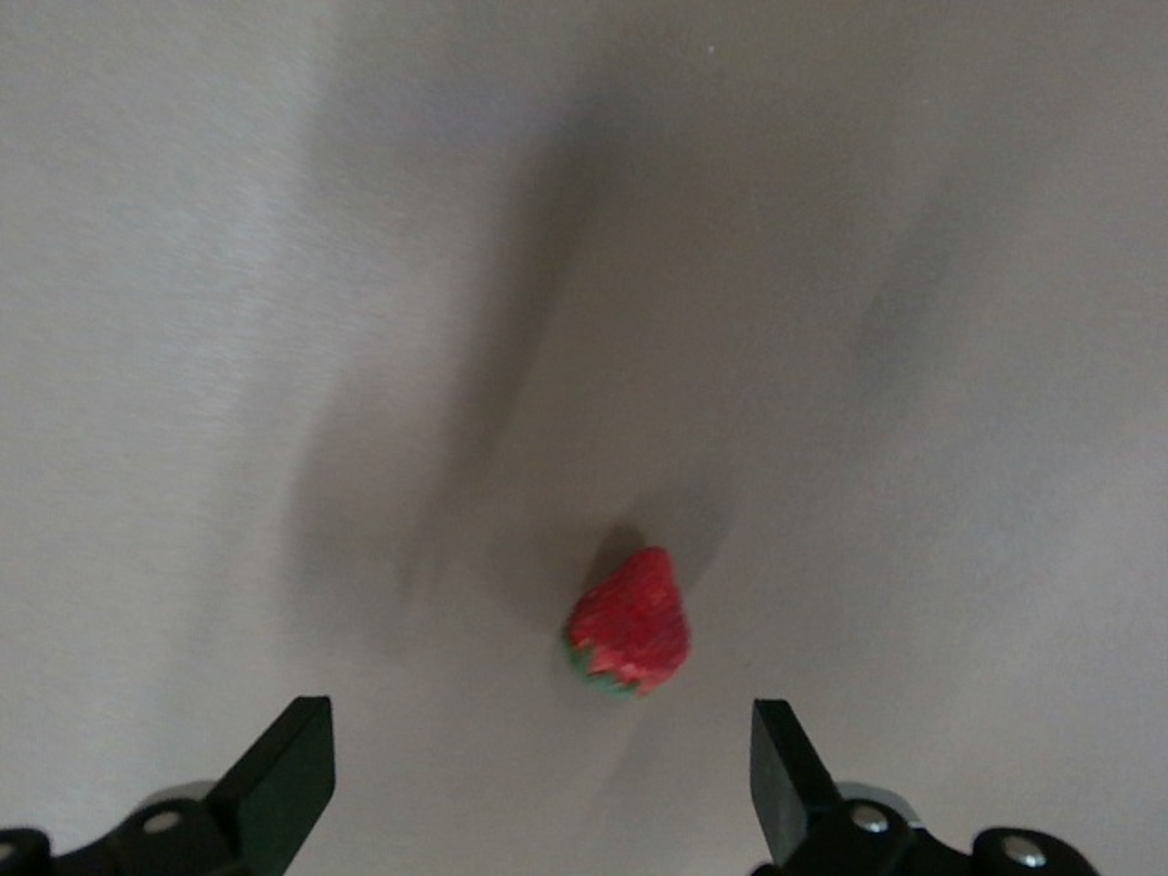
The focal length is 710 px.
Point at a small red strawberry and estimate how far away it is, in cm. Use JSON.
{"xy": [626, 634], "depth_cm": 18.0}
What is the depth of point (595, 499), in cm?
17.9
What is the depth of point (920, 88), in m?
0.156
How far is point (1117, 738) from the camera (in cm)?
24.1
